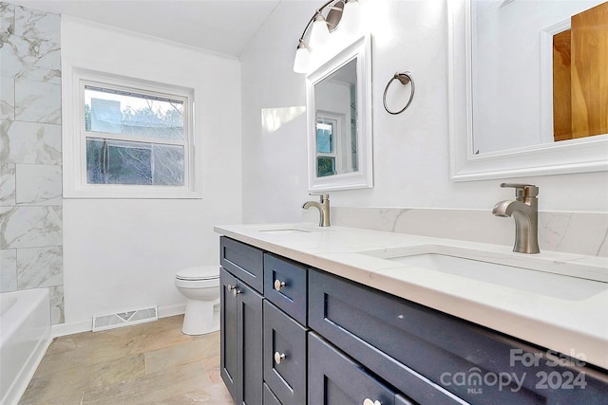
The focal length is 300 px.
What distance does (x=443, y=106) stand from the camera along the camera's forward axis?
1051mm

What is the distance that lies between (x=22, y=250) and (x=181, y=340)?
4.29 feet

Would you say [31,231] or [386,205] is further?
[31,231]

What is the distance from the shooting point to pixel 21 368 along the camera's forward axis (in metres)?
1.62

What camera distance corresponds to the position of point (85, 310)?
92.7 inches

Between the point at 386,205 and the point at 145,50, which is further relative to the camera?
the point at 145,50

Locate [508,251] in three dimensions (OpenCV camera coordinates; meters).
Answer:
(0.53, 0.13, 0.78)

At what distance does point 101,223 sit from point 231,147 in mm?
1271

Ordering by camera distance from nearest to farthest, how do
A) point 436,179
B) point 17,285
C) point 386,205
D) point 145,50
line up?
point 436,179 < point 386,205 < point 17,285 < point 145,50

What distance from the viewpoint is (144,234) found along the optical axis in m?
2.56

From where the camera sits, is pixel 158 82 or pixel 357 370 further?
pixel 158 82

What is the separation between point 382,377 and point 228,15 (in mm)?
2599

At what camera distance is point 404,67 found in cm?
119

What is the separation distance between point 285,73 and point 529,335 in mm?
2107

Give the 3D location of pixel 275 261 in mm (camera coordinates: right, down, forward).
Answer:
(-90, 188, 955)

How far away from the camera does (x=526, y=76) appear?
849 millimetres

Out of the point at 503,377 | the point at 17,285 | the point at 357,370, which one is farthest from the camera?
the point at 17,285

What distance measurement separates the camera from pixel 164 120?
9.09 feet

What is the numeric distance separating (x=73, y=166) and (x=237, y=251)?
6.18ft

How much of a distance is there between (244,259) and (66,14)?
8.19ft

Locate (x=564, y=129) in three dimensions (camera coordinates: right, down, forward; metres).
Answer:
(0.66, -0.19, 0.76)

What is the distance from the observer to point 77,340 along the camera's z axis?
85.9 inches

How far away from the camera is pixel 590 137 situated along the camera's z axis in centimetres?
71
